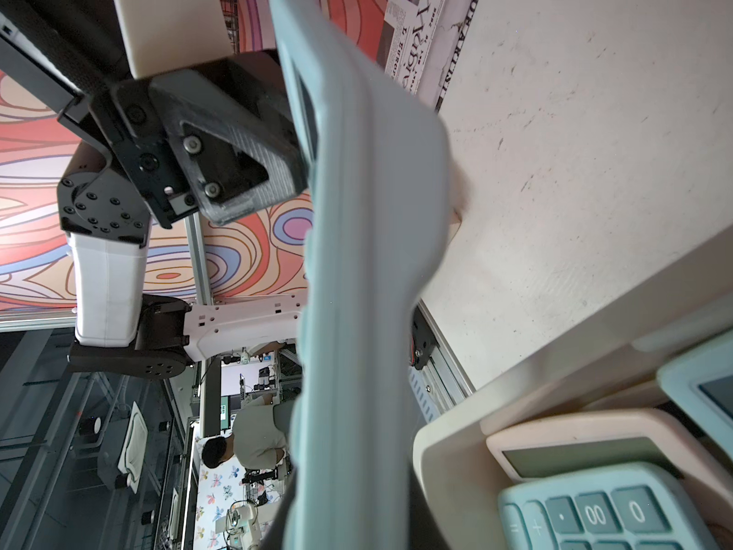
From the viewpoint of this photo, point (221, 123) is 5.2 inches away.
Out of point (698, 113) and point (120, 155), the one further from the camera is point (698, 113).
Comparing how far point (690, 363) and point (227, 104) are from the camera, the farther is point (227, 104).
The estimated depth of point (11, 90) from the camera is 17.7 inches.
